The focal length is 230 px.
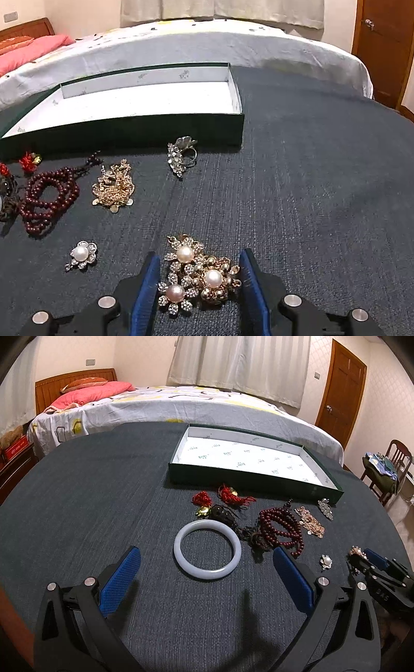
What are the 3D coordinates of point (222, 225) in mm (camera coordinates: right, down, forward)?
(10, 38, 150)

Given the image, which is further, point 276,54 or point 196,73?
point 276,54

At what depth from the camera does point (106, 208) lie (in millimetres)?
163

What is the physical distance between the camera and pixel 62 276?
11.6 centimetres

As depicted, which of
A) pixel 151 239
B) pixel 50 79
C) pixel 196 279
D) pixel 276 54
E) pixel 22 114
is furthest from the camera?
pixel 50 79

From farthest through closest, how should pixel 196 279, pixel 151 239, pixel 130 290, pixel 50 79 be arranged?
1. pixel 50 79
2. pixel 151 239
3. pixel 196 279
4. pixel 130 290

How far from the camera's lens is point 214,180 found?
7.29 inches

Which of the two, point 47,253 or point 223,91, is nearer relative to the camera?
point 47,253

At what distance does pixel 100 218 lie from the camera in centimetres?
15.5

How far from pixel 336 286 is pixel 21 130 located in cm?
42.6

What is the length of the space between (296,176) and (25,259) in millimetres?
228

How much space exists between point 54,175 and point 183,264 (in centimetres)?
15.6

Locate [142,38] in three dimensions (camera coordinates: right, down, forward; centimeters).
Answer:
(-17.3, -36.5, 55.6)

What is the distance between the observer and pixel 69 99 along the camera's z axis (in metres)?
0.38

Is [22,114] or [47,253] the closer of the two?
[47,253]

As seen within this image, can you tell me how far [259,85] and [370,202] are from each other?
275 mm

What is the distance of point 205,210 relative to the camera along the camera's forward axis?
0.525 feet

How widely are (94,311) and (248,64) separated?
24.09 inches

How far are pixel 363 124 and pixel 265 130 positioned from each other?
168mm

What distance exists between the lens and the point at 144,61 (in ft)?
1.88

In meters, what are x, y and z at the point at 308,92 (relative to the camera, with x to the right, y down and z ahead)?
(0.175, -0.136, 0.362)

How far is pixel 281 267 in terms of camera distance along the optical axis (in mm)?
124

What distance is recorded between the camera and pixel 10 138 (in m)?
0.21
